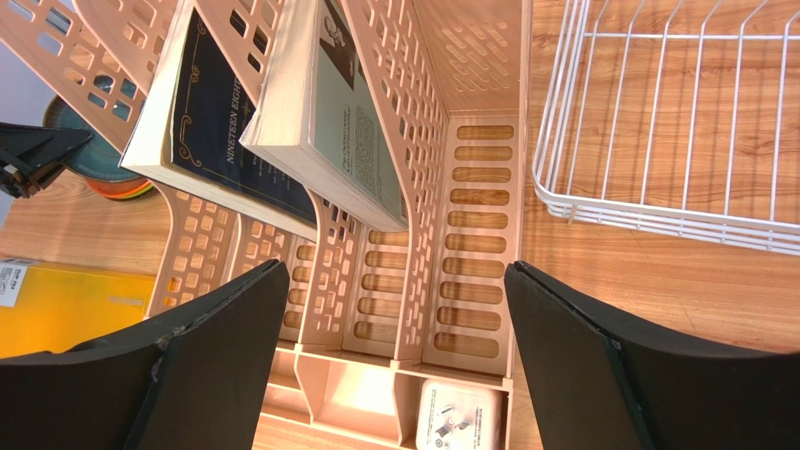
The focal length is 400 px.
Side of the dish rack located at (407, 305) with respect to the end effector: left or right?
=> Right.
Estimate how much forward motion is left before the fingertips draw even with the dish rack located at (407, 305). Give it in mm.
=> Roughly 66 mm.
